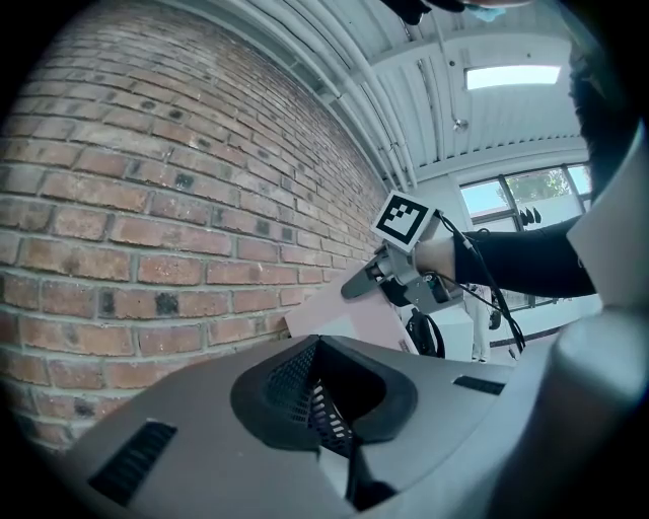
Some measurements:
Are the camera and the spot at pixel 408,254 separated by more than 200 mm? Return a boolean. false
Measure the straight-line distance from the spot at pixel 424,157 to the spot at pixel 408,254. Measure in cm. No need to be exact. 288 cm
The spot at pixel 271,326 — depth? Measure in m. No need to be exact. 0.34 m
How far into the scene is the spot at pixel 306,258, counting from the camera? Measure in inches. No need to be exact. 19 in
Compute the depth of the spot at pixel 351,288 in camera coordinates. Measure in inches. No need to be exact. 10 in
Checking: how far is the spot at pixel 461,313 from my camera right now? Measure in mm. 1130 mm
